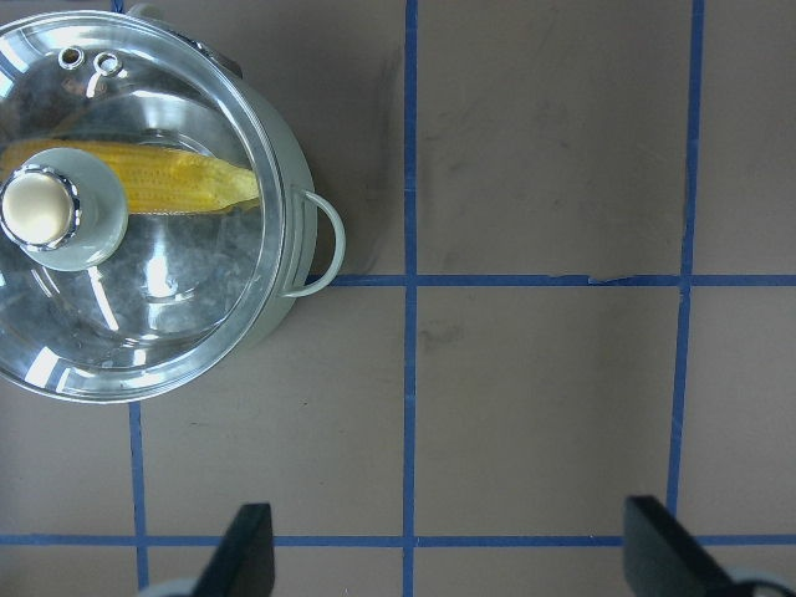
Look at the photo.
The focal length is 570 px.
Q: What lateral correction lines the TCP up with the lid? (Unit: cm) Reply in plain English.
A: Relative to the jaws, the side-to-side position of the lid is 18cm left.
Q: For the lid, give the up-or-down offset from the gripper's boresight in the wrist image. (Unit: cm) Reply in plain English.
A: In the gripper's own frame, the lid's up/down displacement from the approach line is 3cm up.
